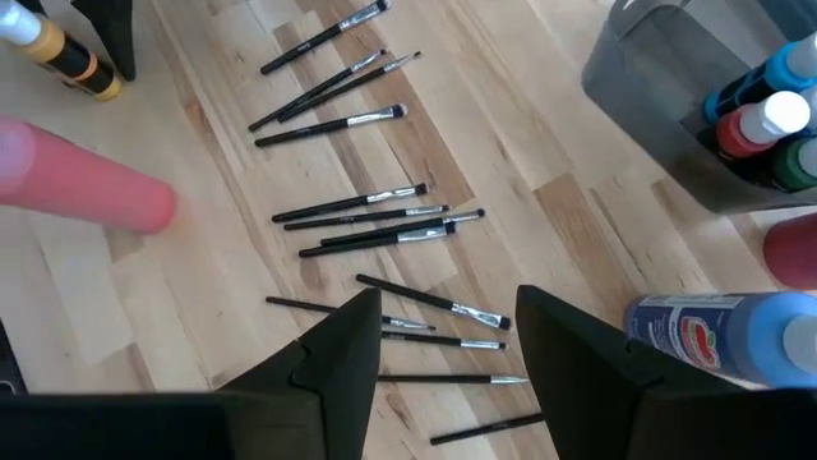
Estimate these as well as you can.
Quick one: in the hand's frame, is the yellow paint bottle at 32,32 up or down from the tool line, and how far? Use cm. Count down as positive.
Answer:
-8.6
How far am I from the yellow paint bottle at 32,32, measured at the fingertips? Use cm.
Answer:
38.4
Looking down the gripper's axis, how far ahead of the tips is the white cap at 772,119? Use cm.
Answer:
16.5
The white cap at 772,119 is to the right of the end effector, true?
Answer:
yes
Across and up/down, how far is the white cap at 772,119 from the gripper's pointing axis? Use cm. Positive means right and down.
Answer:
(20.8, -3.1)
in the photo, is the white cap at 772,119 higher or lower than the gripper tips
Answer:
higher
